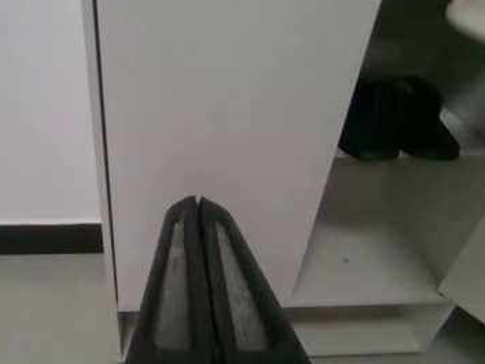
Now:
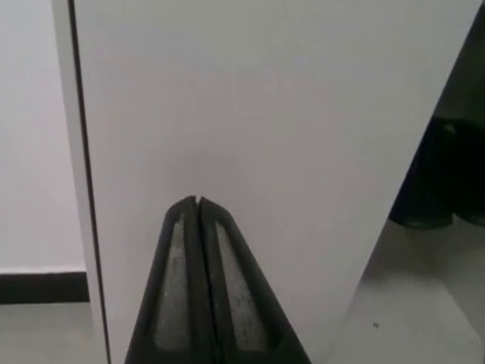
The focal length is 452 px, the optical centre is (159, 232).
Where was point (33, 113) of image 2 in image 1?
[52, 76]
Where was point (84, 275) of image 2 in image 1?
[99, 228]
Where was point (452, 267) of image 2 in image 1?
[413, 212]
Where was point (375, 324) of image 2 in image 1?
[345, 258]
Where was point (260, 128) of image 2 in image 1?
[235, 61]
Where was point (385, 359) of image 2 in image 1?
[351, 284]
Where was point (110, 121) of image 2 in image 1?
[124, 53]
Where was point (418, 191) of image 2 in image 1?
[372, 132]
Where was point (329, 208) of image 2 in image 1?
[292, 130]
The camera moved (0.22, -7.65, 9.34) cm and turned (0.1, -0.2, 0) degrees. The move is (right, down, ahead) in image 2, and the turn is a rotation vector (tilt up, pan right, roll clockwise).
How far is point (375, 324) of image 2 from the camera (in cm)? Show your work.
In image 1: (345, 258)
Lens distortion: small
With the camera's turn undone = (345, 258) rotated by (-0.1, 0.2, 0) degrees = (347, 259)
Parallax in y = 259 - 324 = -65 px
Pixels from centre = 259 - 232 = 27 px
Depth = (focal length * move down - pixels from centre * move ahead) / parallax = (452 * (-7.65) - 27 * 9.34) / (-65) = (-3457.8 - 252.18) / (-65) = -3709.98 / (-65) = 57.1 cm
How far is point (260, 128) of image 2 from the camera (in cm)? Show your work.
In image 1: (235, 61)
Lens distortion: small
With the camera's turn undone = (235, 61) rotated by (-0.1, 0.2, 0) degrees = (237, 62)
Parallax in y = 62 - 128 = -66 px
Pixels from centre = 62 - 232 = -170 px
Depth = (focal length * move down - pixels from centre * move ahead) / parallax = (452 * (-7.65) - (-170) * 9.34) / (-66) = (-3457.8 - (-1587.8)) / (-66) = -1870 / (-66) = 28.3 cm
